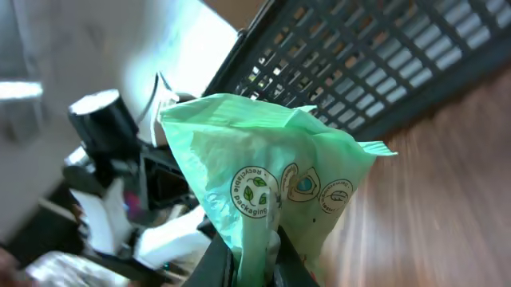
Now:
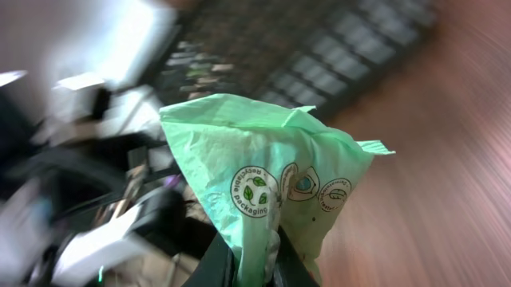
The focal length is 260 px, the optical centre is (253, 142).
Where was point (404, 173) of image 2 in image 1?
[495, 201]
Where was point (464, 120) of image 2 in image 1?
out of view
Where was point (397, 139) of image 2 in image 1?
[487, 163]
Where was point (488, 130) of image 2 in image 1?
out of view
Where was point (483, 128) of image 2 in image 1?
out of view
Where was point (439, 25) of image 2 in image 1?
out of view
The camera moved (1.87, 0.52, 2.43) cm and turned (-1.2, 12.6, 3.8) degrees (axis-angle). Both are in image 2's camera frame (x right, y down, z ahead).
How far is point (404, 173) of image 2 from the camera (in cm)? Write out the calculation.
Same point in image 1: (495, 201)
Lens distortion: small
Corrected for the turn = (495, 201) rotated by (1.2, -12.6, -3.8) degrees = (407, 175)
Disparity in x = 407 - 404 = 3 px, too small to triangulate
Depth by eye ≈ 26.2 cm
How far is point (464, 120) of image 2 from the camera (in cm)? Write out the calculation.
Same point in image 1: out of view, so can't triangulate
Depth by eye ≈ 24.2 cm
